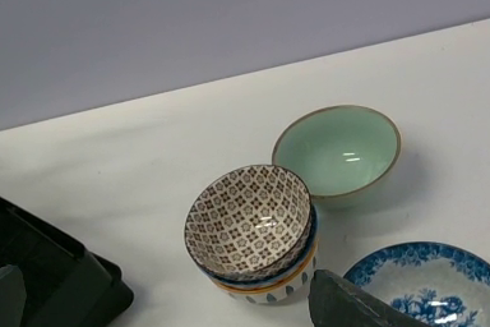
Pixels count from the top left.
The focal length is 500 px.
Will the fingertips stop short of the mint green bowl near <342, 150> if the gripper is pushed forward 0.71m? no
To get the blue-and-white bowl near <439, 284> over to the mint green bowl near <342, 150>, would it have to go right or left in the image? left
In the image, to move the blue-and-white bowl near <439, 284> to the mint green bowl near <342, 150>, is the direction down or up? up
